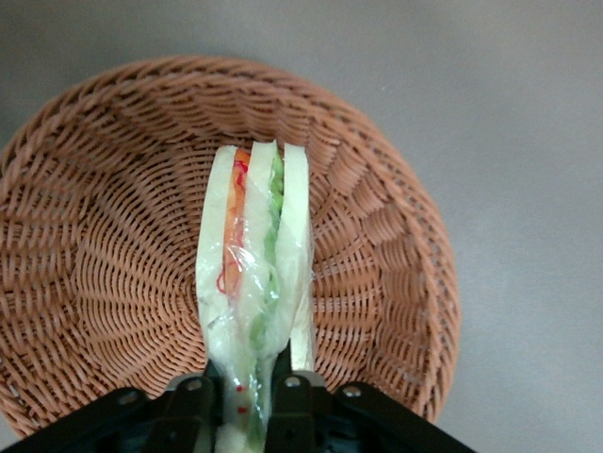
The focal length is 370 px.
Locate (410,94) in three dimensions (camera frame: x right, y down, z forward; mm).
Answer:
(68, -88, 234)

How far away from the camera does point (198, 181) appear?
0.24 m

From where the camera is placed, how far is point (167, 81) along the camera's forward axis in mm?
192

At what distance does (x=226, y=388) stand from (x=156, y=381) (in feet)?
0.55

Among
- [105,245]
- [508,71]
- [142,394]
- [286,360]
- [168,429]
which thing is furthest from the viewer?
[105,245]

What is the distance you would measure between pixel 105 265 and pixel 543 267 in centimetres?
30.0

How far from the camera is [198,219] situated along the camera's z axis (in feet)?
0.79

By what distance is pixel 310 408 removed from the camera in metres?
0.10

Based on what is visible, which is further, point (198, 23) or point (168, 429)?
point (198, 23)

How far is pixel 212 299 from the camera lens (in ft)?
0.44

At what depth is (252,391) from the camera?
0.13 meters

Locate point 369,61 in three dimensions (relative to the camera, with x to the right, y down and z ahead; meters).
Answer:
(0.042, -0.108, 0.232)

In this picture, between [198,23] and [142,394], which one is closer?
[142,394]

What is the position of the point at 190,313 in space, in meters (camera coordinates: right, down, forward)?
(-0.078, 0.057, 0.252)

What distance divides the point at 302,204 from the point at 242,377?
6.8 cm

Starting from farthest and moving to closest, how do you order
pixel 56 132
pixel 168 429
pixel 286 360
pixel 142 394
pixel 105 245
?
pixel 105 245
pixel 56 132
pixel 286 360
pixel 142 394
pixel 168 429

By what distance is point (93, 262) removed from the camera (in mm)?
253

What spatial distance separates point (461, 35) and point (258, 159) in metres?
0.17

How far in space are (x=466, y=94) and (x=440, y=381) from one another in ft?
0.57

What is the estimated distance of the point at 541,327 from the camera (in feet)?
0.82

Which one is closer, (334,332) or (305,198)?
(305,198)

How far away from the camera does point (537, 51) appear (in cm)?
22.5

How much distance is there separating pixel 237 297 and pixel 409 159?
0.16m
